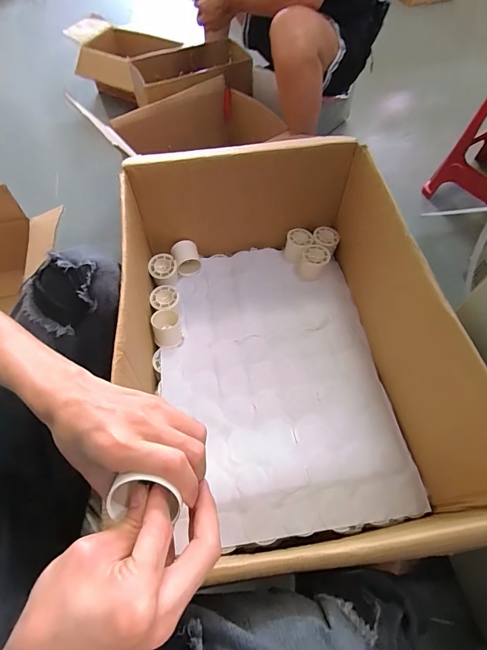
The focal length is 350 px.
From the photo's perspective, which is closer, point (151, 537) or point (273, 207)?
point (151, 537)

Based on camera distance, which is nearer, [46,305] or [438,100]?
[46,305]

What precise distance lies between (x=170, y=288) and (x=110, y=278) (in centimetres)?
22.8

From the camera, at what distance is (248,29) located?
3.915 feet

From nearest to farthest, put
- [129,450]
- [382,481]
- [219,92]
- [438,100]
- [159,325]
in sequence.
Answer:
[129,450] < [382,481] < [159,325] < [219,92] < [438,100]

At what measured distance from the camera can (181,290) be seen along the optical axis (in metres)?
0.70

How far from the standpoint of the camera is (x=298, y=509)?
0.52 meters

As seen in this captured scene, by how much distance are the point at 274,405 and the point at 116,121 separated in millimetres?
997

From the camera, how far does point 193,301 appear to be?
0.69 metres

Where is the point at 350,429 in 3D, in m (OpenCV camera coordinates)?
(0.176, 0.171, 0.569)

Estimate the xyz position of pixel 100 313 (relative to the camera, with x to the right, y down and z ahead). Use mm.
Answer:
(-178, -14, 431)

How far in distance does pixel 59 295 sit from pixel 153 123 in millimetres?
902

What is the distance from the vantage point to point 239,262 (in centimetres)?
75.7

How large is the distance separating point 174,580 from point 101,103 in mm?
1946

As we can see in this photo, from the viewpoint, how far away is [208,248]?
753 millimetres

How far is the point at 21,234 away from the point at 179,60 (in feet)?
2.80

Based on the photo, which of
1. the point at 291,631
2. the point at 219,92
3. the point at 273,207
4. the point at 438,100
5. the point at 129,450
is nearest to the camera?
the point at 129,450

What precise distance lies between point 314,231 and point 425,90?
167.2 cm

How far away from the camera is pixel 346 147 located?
0.60 m

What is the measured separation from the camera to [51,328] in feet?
1.33

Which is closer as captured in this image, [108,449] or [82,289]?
[108,449]

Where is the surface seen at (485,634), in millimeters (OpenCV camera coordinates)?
(417, 532, 597)

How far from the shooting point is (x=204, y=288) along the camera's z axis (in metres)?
0.71
